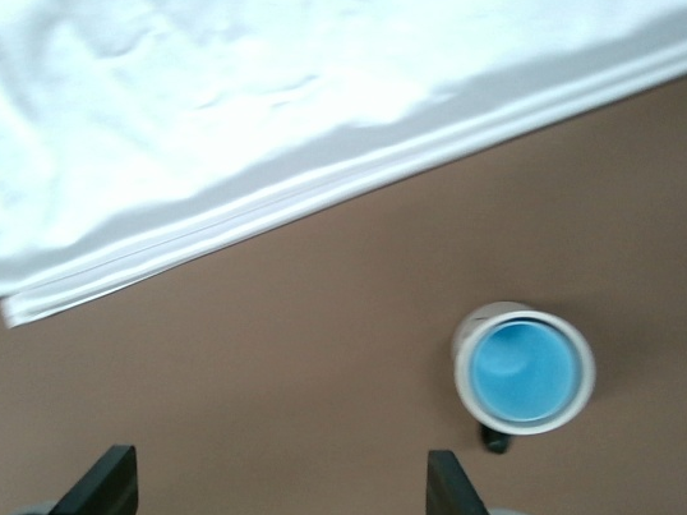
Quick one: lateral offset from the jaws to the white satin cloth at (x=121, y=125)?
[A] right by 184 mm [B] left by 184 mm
B
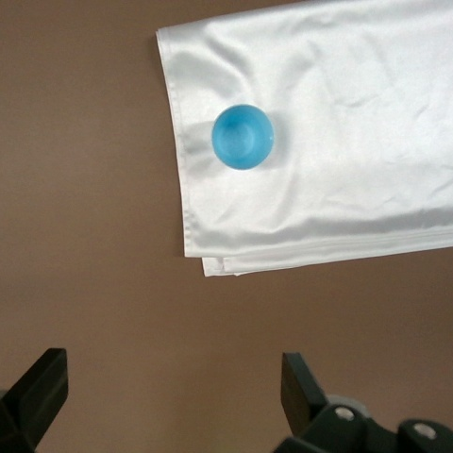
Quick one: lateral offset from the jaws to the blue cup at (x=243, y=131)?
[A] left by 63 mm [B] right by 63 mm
B
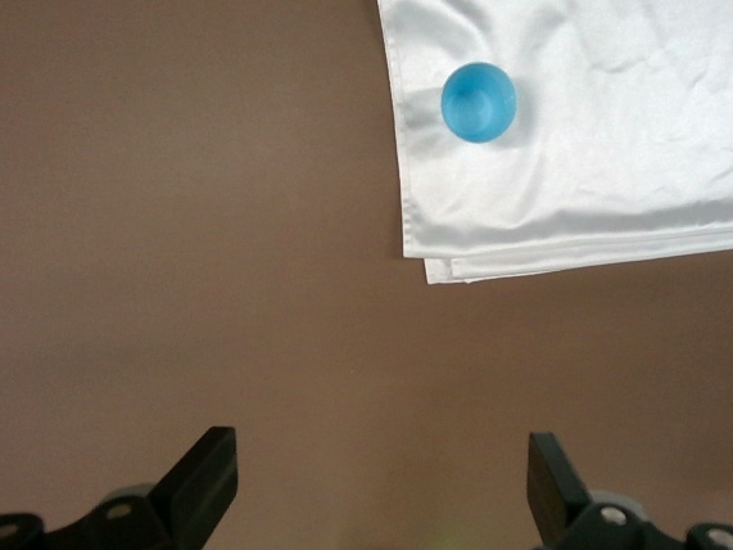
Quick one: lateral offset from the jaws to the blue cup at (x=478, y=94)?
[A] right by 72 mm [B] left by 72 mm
A
